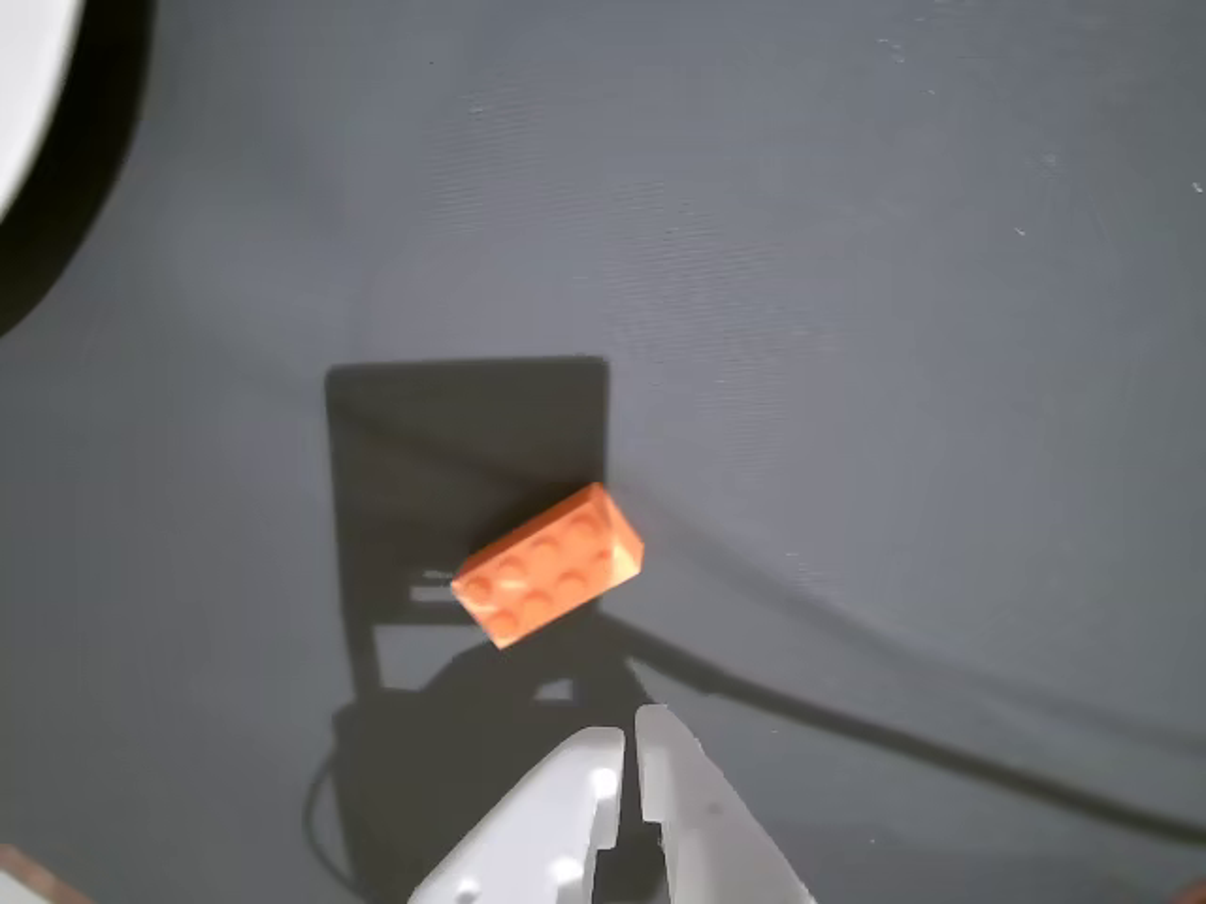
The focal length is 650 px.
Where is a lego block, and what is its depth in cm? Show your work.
Position in the image: (549, 562)
Edges: (469, 615), (627, 520)
Apparent size = √((627 − 469)² + (615 − 520)²) = 184 px
Actual size ≈ 3.2 cm
Distance = focal length × actual size ÷ apparent size = 650 × 3.2 ÷ 184 = 11.3 cm
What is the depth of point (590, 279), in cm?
10.4
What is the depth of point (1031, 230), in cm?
9.1
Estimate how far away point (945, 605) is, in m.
0.108
